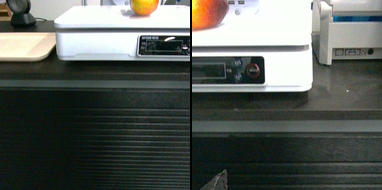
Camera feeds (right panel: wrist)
On the wrist camera, does the arm need to shift up or down to be pointed dead at the white printer located at (362, 21)? Tell me briefly. Up, in the image.
The gripper must shift which way to line up with the white printer located at (362, 21), left or right? Tell me briefly. Right, that's it.
Is the dark red mango located at (195, 6) inside 46 cm of the manipulator's finger tips? yes
